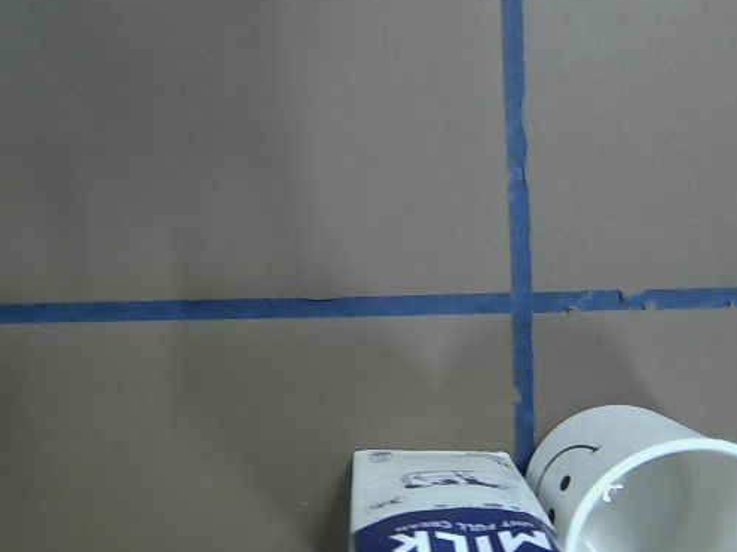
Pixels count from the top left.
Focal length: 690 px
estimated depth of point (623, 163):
32.7 cm
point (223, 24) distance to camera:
32.5 cm
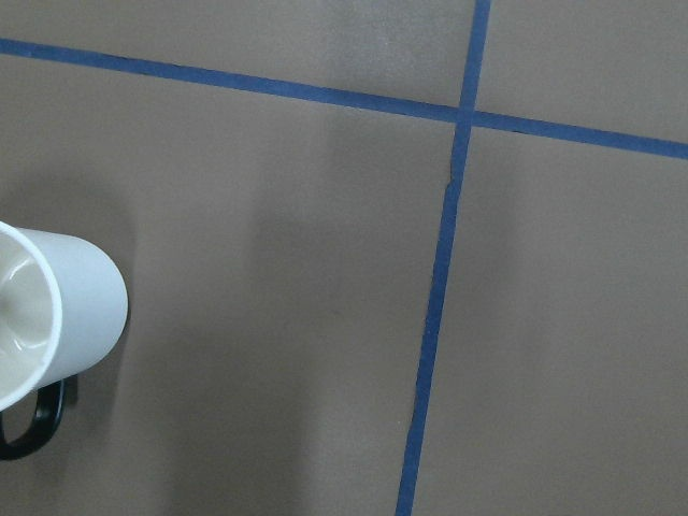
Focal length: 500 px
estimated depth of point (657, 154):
32.1 cm
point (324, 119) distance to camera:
32.1 cm
